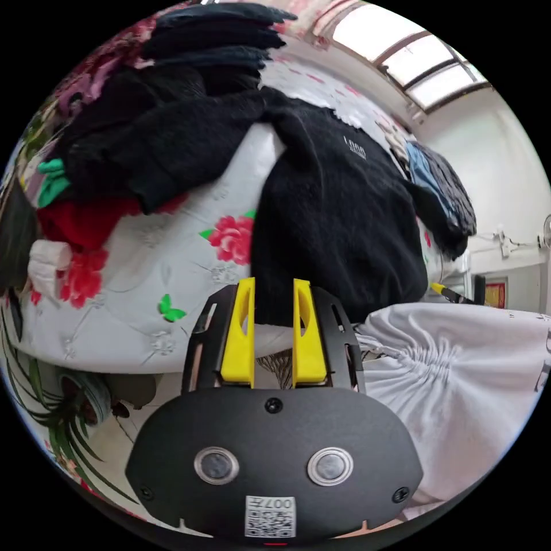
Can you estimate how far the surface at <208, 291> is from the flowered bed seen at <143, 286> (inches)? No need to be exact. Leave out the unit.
3
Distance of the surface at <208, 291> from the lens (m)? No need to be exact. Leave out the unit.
0.19
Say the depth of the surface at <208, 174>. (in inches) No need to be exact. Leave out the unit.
7
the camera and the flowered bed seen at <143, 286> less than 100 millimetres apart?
No
